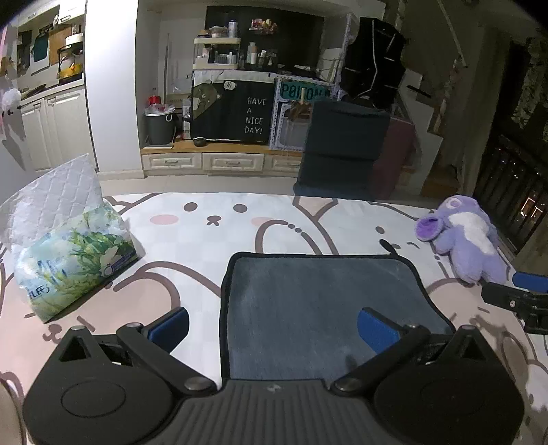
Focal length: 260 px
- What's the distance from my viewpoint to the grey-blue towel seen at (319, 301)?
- 31.1 centimeters from the camera.
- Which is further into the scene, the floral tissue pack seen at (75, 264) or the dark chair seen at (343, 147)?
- Probably the dark chair.
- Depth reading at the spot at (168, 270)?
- Maybe 32.6 centimeters.
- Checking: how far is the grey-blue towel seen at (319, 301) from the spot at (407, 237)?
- Approximately 26.5 centimeters.
